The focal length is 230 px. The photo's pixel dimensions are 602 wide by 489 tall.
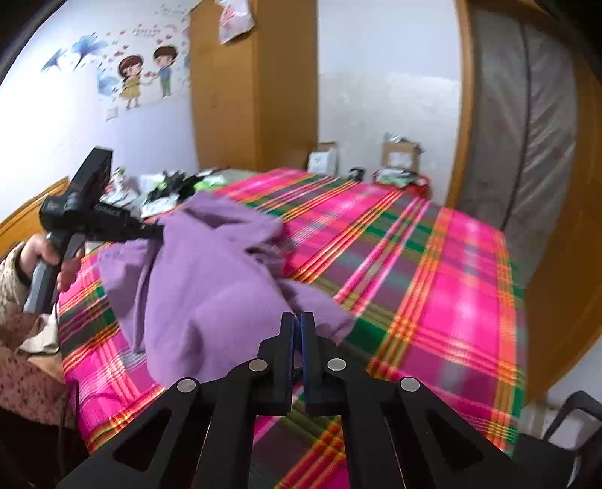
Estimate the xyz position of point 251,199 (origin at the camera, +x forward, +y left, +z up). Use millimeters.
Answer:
(541, 118, 142)

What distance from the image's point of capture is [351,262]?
33.0 centimetres

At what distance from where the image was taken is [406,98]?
0.992m

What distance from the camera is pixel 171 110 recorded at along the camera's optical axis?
4.347ft

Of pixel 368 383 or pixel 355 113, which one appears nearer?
pixel 368 383

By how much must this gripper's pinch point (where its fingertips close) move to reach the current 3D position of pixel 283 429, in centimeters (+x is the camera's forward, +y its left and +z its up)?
(2.4, 1.5, -10.5)

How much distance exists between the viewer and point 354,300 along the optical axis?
27.0 centimetres

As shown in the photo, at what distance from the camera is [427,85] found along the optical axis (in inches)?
34.04

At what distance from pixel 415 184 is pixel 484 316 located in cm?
101.1

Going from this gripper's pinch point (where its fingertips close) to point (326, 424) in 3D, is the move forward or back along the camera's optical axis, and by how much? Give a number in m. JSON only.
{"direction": "forward", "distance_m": 0.026}

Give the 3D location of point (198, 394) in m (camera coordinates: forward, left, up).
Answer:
(0.060, 0.033, -0.044)

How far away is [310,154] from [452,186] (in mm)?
978

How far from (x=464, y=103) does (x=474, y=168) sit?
48.6 centimetres

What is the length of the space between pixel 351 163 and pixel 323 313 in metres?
1.491

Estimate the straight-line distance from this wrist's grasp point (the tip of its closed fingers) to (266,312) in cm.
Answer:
3.8

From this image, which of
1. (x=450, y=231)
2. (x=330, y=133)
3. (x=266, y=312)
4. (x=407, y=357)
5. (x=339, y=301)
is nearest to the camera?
(x=266, y=312)

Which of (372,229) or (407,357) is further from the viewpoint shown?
(372,229)

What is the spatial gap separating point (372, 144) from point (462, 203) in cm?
75.2

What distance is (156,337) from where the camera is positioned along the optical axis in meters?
0.169

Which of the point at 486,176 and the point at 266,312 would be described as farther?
the point at 486,176

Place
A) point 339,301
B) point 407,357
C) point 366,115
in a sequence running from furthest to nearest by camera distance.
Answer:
point 366,115 > point 339,301 > point 407,357

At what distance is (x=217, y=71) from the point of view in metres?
1.056

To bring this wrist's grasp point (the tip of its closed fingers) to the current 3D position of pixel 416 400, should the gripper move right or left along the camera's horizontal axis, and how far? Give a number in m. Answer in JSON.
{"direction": "right", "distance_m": 0.035}

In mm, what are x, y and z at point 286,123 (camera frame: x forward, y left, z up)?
(1253, 87, 830)

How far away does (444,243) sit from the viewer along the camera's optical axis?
0.367 meters

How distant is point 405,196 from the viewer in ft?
1.793

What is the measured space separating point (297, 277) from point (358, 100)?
55.34 inches
